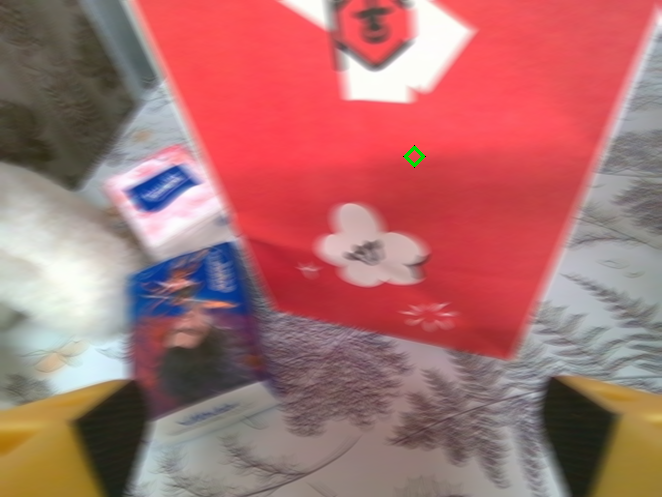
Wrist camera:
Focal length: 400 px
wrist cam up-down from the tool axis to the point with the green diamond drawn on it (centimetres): 4.9 up
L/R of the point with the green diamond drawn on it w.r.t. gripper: right
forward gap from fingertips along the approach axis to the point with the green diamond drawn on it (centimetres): 3.3
